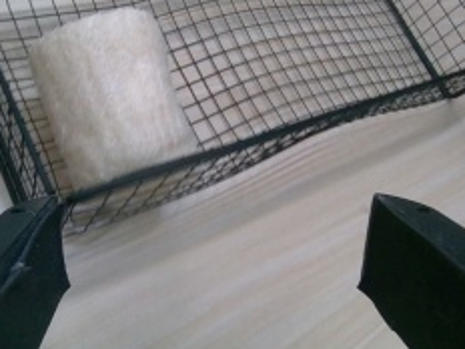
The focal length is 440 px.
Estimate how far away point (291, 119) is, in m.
0.30
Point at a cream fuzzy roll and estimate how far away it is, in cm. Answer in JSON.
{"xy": [121, 127], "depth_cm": 17.9}
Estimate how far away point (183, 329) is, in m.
0.22
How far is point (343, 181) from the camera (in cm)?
29.6
